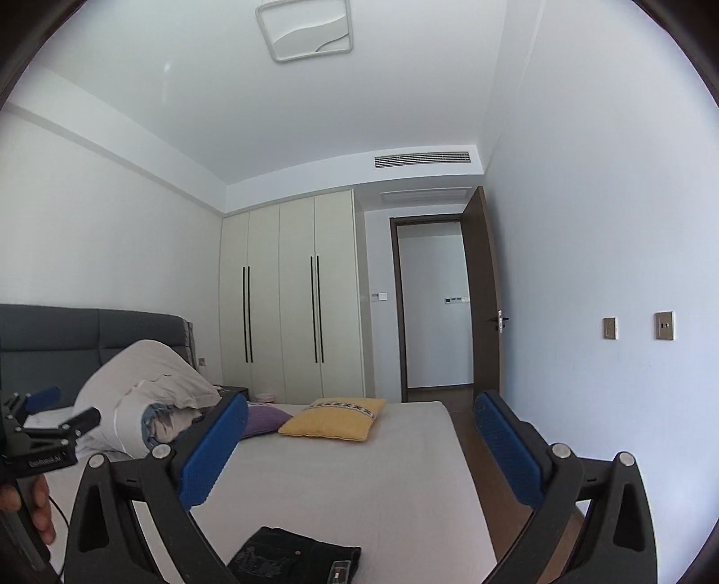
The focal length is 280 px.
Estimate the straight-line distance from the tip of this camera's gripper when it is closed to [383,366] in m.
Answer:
2.771

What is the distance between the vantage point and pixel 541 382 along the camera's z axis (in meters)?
1.510

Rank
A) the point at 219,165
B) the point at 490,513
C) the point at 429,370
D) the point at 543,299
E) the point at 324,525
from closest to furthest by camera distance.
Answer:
the point at 324,525, the point at 490,513, the point at 543,299, the point at 219,165, the point at 429,370

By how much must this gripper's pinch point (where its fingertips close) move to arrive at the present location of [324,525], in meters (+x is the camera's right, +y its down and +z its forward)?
(-0.088, 0.504, 0.380)

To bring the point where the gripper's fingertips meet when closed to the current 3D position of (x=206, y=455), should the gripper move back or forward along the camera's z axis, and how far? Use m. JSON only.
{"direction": "back", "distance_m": 0.058}

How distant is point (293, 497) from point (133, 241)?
1.842 meters

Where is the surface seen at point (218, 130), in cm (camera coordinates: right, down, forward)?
(-109.4, -135.8, 159.8)

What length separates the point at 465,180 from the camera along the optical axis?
2288mm

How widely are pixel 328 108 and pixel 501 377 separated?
2516 mm

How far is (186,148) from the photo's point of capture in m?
1.684

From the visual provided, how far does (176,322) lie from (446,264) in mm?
3217

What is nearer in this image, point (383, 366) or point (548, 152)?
point (548, 152)

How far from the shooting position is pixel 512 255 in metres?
1.898

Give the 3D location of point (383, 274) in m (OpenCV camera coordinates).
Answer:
(0.253, -0.329, 2.882)

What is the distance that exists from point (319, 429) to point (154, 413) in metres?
0.679

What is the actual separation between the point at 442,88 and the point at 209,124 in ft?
5.641

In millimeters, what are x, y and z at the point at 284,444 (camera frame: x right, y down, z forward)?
(-314, 580, 1013)

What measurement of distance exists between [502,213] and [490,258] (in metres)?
0.403

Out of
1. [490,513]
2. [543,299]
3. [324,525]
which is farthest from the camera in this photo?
[543,299]

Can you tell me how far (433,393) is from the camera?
133.68 inches

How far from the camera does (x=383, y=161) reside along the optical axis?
2.259 m

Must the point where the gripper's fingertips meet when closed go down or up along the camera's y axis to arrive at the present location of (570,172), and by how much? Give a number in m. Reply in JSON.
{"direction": "up", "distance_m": 0.724}

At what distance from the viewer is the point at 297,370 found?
7.609 ft

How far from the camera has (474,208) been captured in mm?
2396

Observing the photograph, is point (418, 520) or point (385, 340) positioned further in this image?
point (385, 340)

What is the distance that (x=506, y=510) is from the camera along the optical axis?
1041 mm

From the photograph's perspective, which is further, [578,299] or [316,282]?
[316,282]
